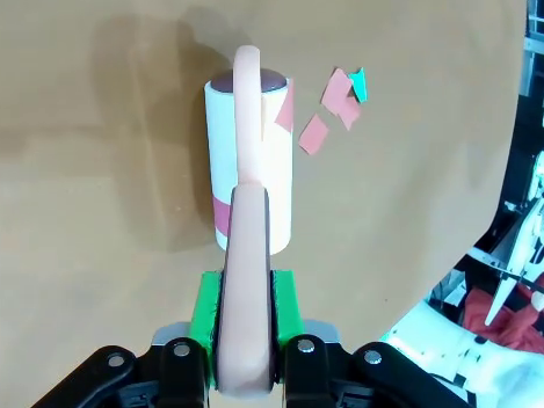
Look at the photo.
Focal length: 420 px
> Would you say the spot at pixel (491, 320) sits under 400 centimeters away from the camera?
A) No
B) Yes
B) Yes
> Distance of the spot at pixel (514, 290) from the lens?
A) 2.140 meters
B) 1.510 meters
A) 2.140 meters
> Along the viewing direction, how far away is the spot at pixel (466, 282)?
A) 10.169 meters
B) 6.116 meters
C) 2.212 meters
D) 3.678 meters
C) 2.212 meters
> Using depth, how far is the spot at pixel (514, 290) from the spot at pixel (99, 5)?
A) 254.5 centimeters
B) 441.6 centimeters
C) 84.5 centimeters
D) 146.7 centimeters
A) 254.5 centimeters
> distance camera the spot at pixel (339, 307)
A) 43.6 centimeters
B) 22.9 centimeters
A) 43.6 centimeters
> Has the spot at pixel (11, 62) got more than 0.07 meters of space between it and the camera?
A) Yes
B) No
A) Yes
